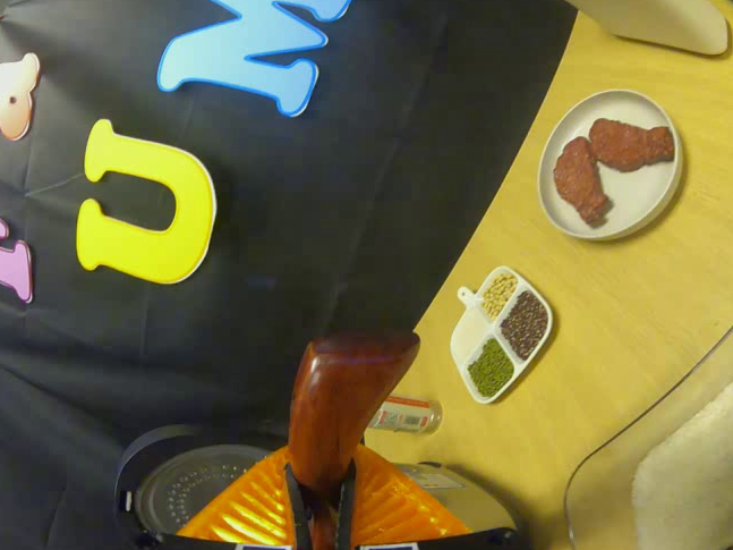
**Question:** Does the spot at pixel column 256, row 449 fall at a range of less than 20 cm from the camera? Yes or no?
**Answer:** no

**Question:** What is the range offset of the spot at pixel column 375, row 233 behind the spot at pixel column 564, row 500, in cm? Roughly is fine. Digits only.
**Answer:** 41

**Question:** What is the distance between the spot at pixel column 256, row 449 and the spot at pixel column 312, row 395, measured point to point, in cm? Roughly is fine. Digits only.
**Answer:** 29

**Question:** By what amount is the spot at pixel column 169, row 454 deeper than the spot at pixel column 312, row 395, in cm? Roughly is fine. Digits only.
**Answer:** 18

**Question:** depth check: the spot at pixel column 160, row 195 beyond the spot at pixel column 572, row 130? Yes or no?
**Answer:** yes

